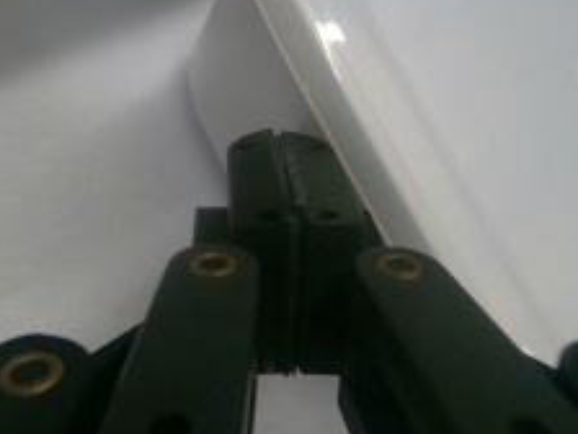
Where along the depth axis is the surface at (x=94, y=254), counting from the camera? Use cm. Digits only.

12.5

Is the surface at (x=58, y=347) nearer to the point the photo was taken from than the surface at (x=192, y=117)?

yes

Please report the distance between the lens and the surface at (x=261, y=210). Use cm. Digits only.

8.5

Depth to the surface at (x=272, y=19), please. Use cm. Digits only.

9.9

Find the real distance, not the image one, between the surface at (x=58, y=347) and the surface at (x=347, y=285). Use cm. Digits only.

4.1

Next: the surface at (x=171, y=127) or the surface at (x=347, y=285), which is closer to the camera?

surface at (x=347, y=285)

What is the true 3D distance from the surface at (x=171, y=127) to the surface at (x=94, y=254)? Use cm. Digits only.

3.8

